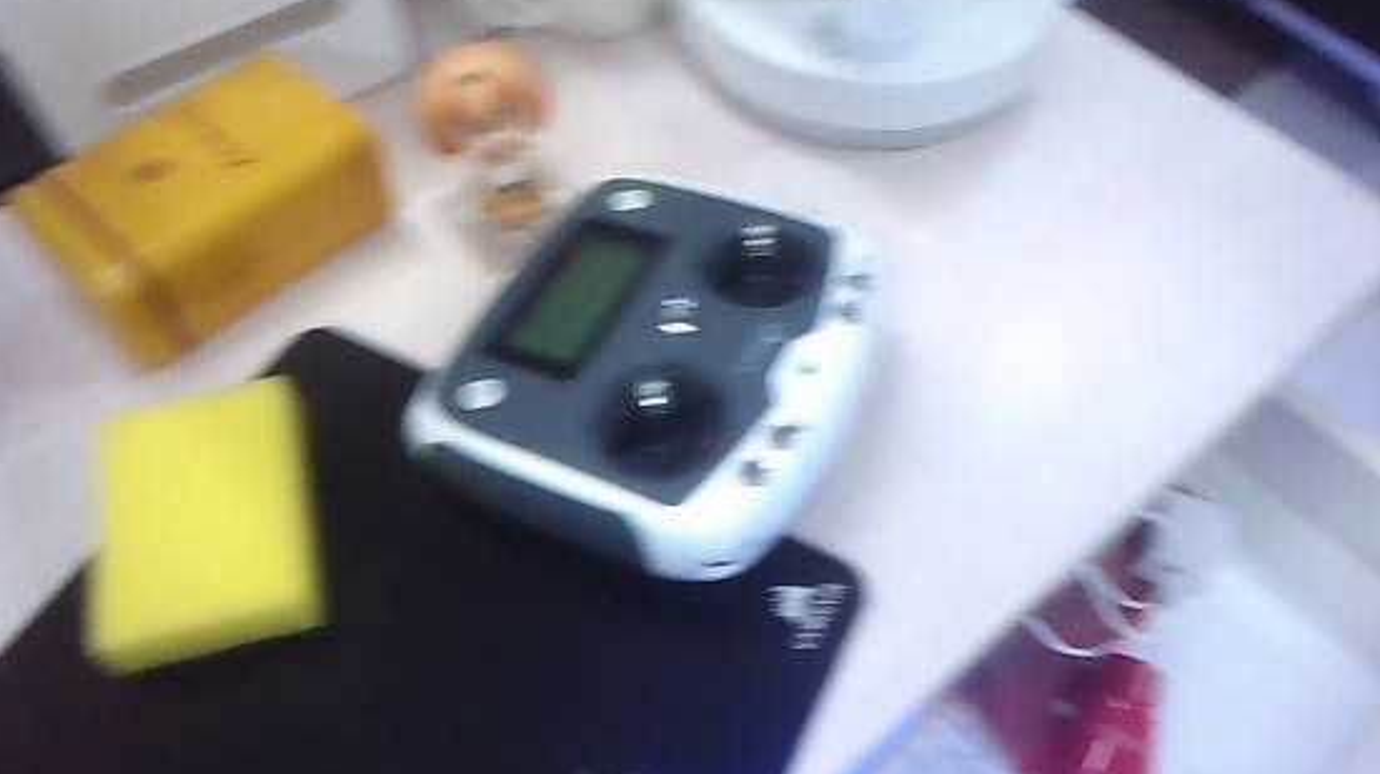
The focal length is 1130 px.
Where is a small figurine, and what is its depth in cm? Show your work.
Location: (482, 93)
Edge pixels: (475, 44), (493, 223)
Span in the image = sqrt((493 - 475)^2 + (223 - 44)^2) = 180 px
Actual span: about 8.2 cm
Distance = focal length * actual span / span in the image = 1130 * 8.2 / 180 = 51.5 cm
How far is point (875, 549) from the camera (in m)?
0.449
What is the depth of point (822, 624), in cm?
42.7
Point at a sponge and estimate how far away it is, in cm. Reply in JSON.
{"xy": [204, 567], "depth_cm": 40.2}
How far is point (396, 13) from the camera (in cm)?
58.5
